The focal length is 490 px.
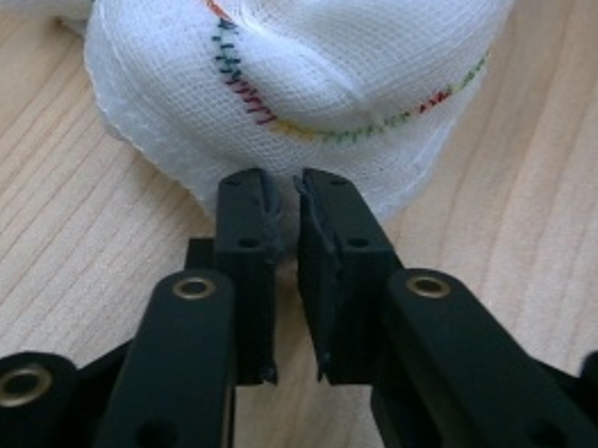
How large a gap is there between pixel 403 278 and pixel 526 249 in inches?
2.24

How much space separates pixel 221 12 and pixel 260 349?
0.187ft

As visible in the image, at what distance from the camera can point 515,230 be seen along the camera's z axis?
0.400 feet

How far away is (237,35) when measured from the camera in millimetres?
83

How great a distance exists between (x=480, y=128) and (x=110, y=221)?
0.10 metres

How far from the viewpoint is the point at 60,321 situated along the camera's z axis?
0.11 m

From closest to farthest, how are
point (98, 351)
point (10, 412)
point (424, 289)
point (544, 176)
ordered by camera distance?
point (10, 412), point (424, 289), point (98, 351), point (544, 176)

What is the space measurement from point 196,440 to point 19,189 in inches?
3.78

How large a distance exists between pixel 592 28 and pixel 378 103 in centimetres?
9.4

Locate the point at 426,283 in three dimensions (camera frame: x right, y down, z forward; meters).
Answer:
(0.019, 0.009, 0.077)

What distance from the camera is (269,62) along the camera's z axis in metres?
0.08

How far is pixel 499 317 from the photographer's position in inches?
4.49

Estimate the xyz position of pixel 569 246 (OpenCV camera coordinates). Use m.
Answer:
(0.063, 0.005, 0.121)

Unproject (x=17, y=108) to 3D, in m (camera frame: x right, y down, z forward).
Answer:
(-0.076, -0.031, 0.126)

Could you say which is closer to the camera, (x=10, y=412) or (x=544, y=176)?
(x=10, y=412)

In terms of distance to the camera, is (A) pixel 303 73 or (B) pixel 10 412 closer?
(B) pixel 10 412

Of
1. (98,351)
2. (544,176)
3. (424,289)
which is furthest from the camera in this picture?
(544,176)

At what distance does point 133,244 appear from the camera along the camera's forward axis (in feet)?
0.38

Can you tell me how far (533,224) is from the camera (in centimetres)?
12.3

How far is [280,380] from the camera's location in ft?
0.34

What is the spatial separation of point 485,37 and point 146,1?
5.9 centimetres

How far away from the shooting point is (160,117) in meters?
0.08
